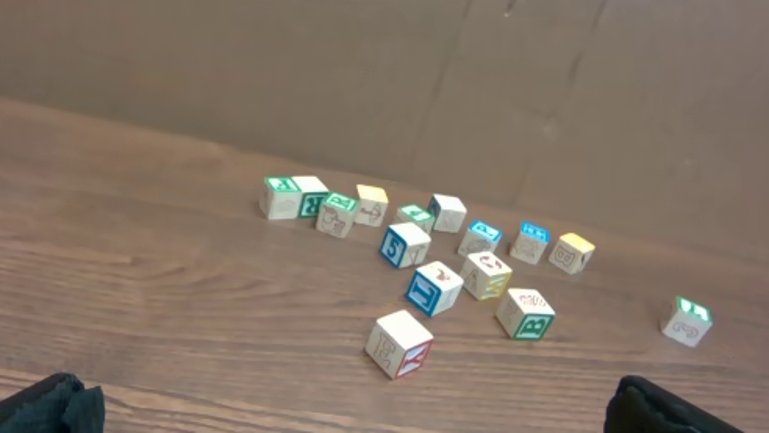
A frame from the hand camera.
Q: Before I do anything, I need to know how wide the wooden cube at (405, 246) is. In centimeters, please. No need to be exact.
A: Close to 4 cm.
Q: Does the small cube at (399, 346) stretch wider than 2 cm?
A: Yes
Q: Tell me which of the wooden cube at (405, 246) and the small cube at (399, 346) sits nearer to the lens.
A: It looks like the small cube is nearer.
